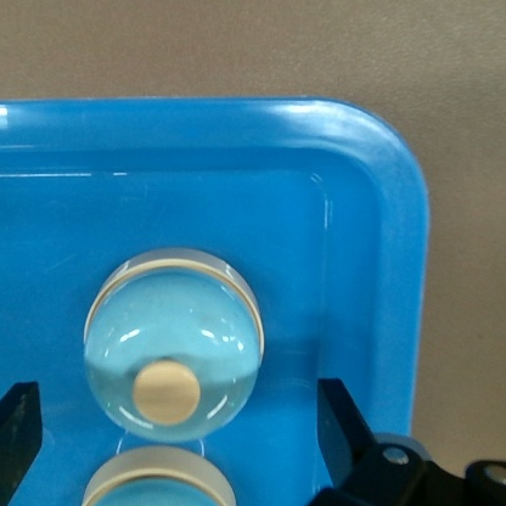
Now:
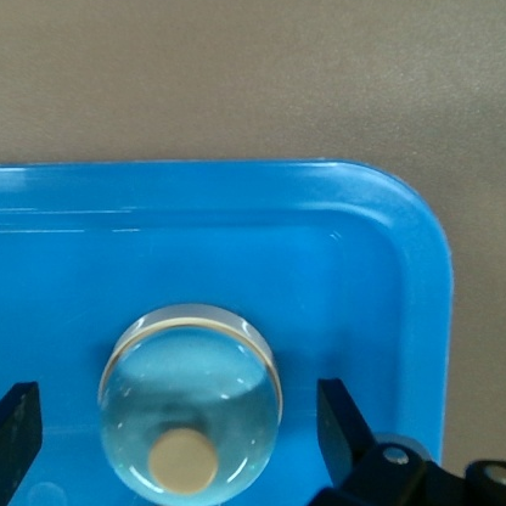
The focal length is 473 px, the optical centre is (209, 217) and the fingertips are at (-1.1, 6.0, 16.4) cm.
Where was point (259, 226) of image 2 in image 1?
[242, 171]
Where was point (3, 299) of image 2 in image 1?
out of view
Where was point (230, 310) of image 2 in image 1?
[214, 255]
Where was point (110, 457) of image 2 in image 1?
[97, 396]
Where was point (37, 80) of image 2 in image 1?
[18, 21]
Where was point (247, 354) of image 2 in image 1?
[230, 294]
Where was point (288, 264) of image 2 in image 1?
[271, 209]
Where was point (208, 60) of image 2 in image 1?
[192, 1]
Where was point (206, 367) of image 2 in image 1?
[189, 306]
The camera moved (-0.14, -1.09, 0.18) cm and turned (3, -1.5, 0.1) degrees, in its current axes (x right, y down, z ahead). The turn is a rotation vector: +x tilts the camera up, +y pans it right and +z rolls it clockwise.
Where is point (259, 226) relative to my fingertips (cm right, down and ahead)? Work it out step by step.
In image 1: (242, 171)
Lens distortion: small
With the camera's turn undone = (242, 171) rotated by (-3, 1.5, -0.1) degrees = (254, 196)
Shift in y = 196 - 226 = -30 px
Pixels from centre = 196 - 217 = -21 px
Depth = (focal length * move down - pixels from centre * move ahead) / shift = (473 * (-1.09) - (-21) * 0.18) / (-30) = (-515.57 - (-3.78)) / (-30) = -511.79 / (-30) = 17.1 cm
Right of the camera = (x - centre x) * depth / focal length = (259 - 209) * 17.1 / 473 = 1.8 cm
Down from the camera = (y - centre y) * depth / focal length = (226 - 217) * 17.1 / 473 = 0.3 cm
Offset = (right, down, depth) - fingertips = (1.8, 0.3, 17.1) - (-1.1, 6.0, 16.4) = (2.9, -5.7, 0.7) cm
Between the fingers? no
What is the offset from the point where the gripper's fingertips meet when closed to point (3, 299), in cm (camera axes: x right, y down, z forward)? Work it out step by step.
In image 1: out of view, so can't triangulate
Depth ~ 17.1 cm
Right of the camera = (x - centre x) * depth / focal length = (3 - 209) * 17.1 / 473 = -7.4 cm
Down from the camera = (y - centre y) * depth / focal length = (299 - 217) * 17.1 / 473 = 3.0 cm
Offset = (right, down, depth) - fingertips = (-7.4, 3.0, 17.1) - (-1.1, 6.0, 16.4) = (-6.3, -3.0, 0.7) cm
Between the fingers? no
